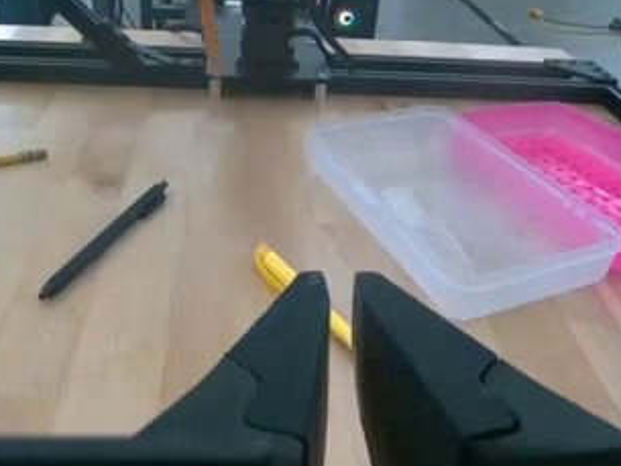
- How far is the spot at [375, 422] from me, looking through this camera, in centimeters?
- 9.2 centimeters
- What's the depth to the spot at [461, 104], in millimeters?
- 684 millimeters
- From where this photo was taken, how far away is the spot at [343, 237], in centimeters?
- 46.1 centimeters
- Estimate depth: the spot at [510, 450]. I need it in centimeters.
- 5.7 centimeters
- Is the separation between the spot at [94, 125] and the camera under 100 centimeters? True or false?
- true
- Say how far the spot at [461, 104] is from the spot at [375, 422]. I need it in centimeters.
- 63.1 centimeters
